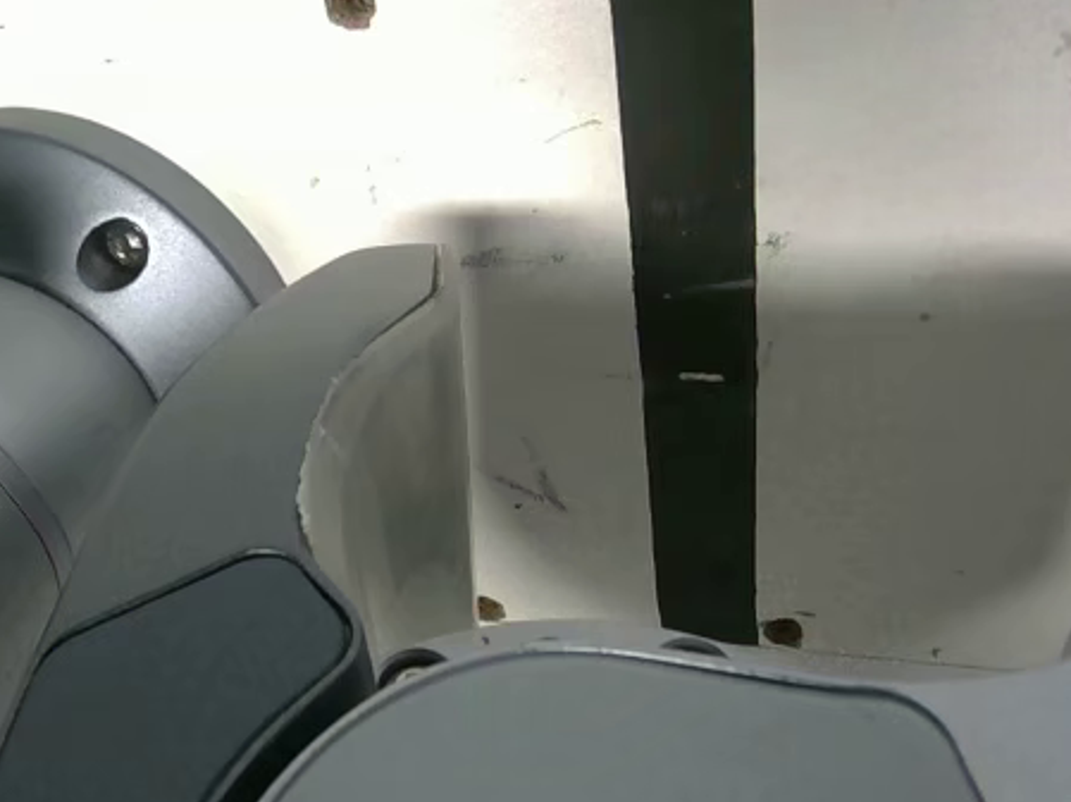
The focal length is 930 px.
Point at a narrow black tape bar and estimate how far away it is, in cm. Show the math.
Pixel: (692, 247)
Endpoints: (634, 257), (756, 256)
Size in pixels = √((756 − 634)² + (257 − 256)²) = 122 px
Physical size ≈ 2.0 cm
Distance from the camera = focal length × physical size / size in pixels = 930 × 2.0 / 122 = 15.2 cm
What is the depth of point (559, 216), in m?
0.157
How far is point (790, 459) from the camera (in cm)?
17.1
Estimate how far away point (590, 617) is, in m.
0.206
